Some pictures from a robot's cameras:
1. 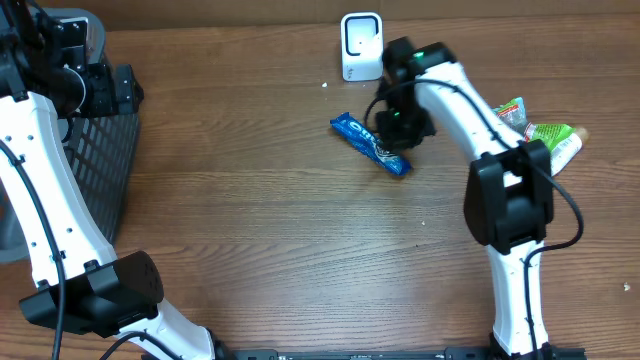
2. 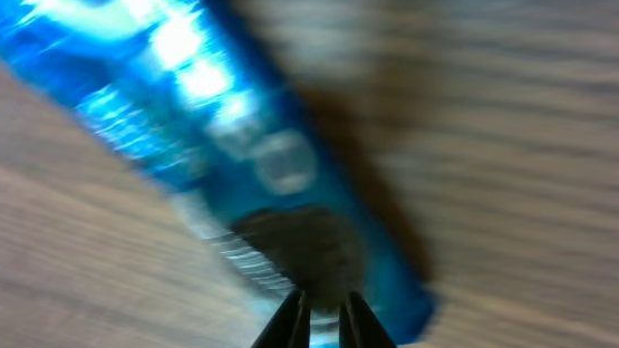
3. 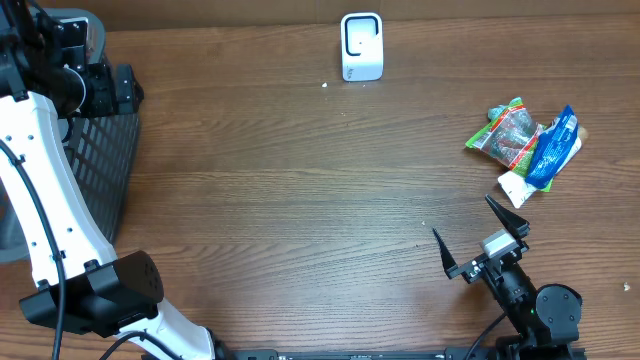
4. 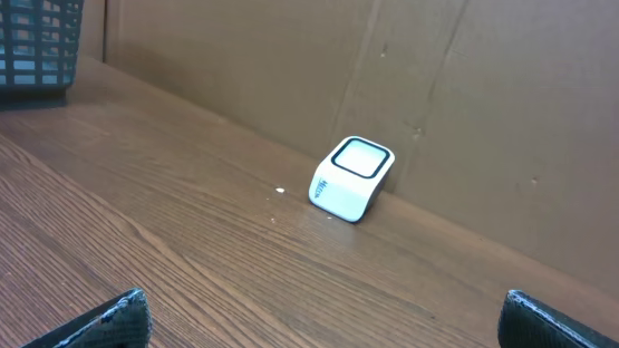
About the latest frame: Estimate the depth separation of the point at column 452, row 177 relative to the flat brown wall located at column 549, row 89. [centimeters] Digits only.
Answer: 10.0
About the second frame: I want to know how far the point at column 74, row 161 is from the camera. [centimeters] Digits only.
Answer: 14.4
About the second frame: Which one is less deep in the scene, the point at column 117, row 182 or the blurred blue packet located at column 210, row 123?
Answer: blurred blue packet located at column 210, row 123
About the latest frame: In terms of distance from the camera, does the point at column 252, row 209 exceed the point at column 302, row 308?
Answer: yes
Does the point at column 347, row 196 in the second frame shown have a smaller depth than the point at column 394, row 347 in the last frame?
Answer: yes
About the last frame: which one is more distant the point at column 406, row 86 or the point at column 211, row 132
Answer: point at column 211, row 132
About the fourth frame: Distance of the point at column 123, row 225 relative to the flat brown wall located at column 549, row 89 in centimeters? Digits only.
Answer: 57.3
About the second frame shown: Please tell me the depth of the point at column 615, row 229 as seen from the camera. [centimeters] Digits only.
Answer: 11.6
